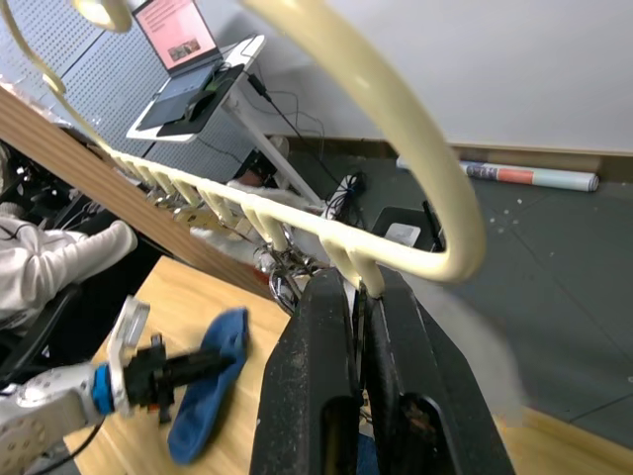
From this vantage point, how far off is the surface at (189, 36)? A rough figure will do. From the viewpoint of this photo, the surface at (189, 36) is 120 centimetres away.
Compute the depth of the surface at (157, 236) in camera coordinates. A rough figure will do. The distance between the camera and the surface at (157, 236) comes out to 56 centimetres.
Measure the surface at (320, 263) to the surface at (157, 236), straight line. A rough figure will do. The vector from the surface at (320, 263) to the surface at (157, 236) has a length of 52 centimetres.
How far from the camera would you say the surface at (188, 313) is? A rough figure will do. From where the picture was taken, the surface at (188, 313) is about 53 centimetres away.
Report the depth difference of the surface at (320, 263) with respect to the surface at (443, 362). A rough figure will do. From the viewpoint, the surface at (320, 263) is farther than the surface at (443, 362) by approximately 4 centimetres.
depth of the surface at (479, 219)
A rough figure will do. In this image, the depth of the surface at (479, 219) is roughly 6 centimetres.
